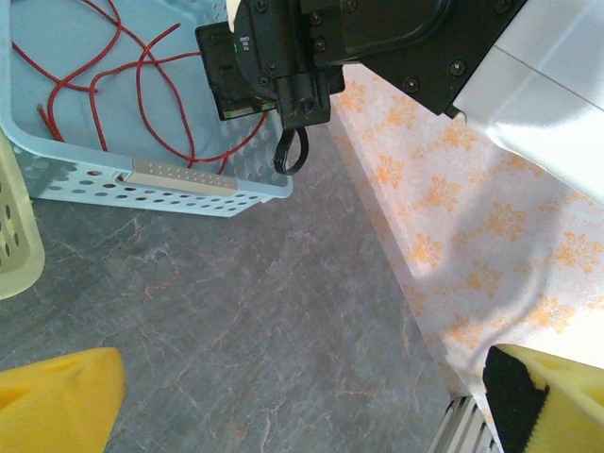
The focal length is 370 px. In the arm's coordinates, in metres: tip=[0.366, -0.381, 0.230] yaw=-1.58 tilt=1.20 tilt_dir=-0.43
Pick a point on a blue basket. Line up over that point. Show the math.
Blue basket: pixel (179, 179)
Going straight down, the gripper lands at: (51, 419)
Offset right in the picture ≈ 0.012 m
Offset up in the picture ≈ 0.141 m
Picture right, in the arm's axes = (cos(yaw), sin(yaw)) = (cos(-1.58), sin(-1.58)) = (-0.009, -1.000)
Picture up, in the arm's axes = (-sin(yaw), cos(yaw)) = (1.000, -0.009)
Move = offset right · picture right + offset up · picture up = 0.012 · (-0.009, -1.000) + 0.141 · (1.000, -0.009) = (0.141, -0.013) m
Target = tip + move = (0.366, -0.381) + (0.141, -0.013) = (0.507, -0.394) m
Distance to move = √(0.141² + (-0.013)²) = 0.142 m
Already lined up (within 0.02 m)? 0.142 ≥ 0.02, so no
